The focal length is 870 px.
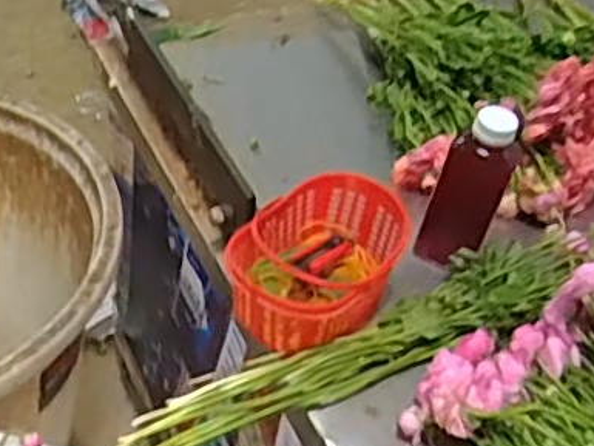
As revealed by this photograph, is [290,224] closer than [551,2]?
Yes

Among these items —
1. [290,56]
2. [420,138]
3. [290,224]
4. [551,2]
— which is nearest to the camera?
[290,224]

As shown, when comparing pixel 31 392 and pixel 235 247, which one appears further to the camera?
pixel 31 392

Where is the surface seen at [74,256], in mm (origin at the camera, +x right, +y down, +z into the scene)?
(-382, 58, 1468)

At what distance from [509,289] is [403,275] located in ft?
0.461

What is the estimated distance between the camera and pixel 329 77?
4.197ft

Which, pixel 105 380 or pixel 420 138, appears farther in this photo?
pixel 105 380

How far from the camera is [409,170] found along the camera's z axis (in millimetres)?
1087

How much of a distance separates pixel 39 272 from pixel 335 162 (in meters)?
0.770

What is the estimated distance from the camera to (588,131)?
1130 millimetres

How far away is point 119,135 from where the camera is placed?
4.263 ft

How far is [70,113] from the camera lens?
240.3 cm

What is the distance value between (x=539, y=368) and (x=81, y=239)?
84.4cm

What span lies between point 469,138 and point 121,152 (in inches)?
24.23

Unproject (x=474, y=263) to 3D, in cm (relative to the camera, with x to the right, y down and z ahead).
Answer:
(19.3, 4.4, 97.4)

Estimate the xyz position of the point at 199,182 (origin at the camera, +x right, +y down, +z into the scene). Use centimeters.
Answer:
(-11.8, -4.9, 104.8)

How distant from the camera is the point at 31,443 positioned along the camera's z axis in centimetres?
95.5

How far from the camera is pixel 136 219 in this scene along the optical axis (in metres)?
1.412

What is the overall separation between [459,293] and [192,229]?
1.056ft

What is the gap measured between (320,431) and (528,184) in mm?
429

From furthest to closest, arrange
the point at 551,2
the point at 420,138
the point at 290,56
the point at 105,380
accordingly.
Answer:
the point at 105,380, the point at 551,2, the point at 290,56, the point at 420,138

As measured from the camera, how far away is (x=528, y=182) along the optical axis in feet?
3.546

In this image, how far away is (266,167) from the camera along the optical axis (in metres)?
1.099
